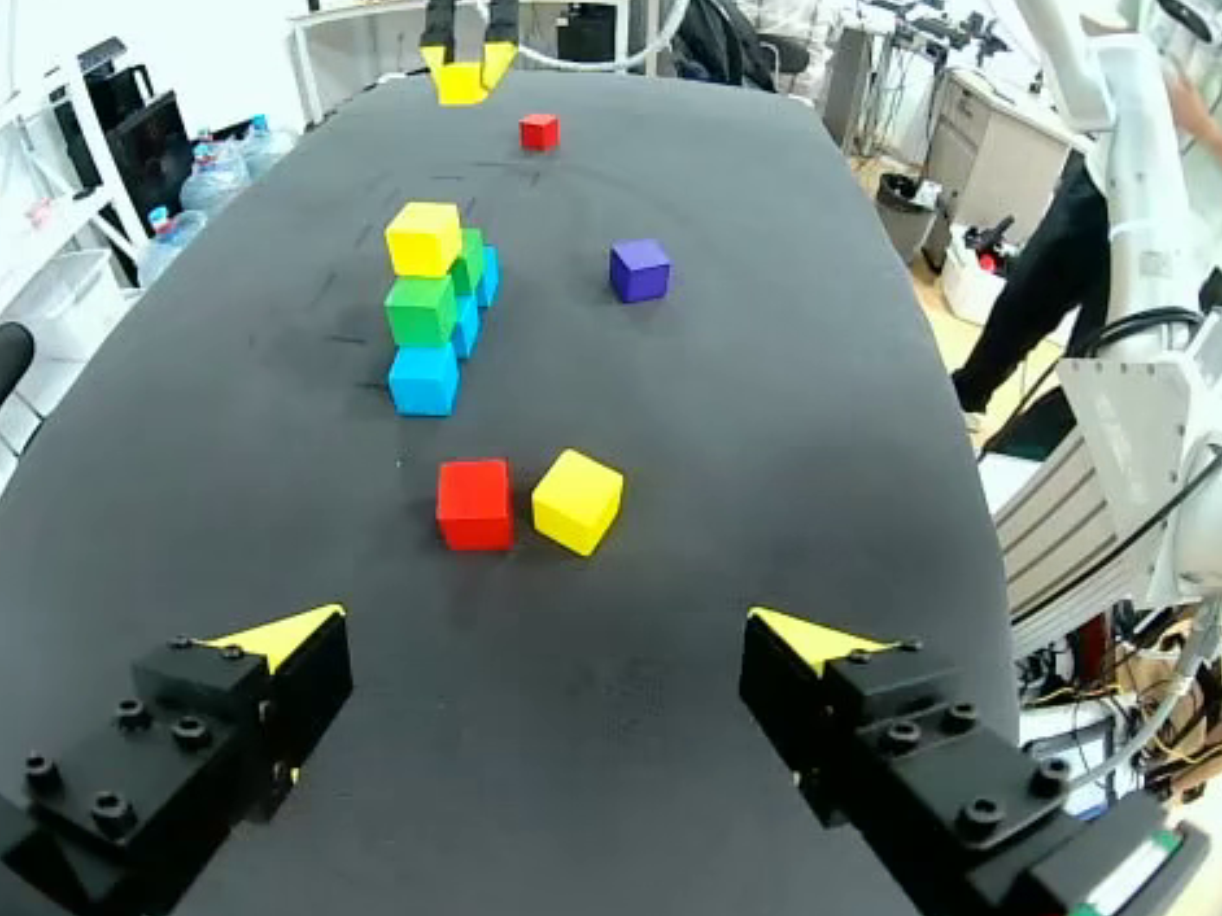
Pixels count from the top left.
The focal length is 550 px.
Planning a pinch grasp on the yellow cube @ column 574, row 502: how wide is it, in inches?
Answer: 1.5 inches
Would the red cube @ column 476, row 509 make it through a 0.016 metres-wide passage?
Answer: no
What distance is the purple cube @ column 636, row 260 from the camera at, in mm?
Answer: 344 millimetres
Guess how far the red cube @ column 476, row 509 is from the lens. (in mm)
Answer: 235 millimetres
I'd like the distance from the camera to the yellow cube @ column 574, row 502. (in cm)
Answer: 23.5 centimetres
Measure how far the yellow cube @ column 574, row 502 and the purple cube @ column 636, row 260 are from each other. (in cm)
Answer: 18.3 centimetres
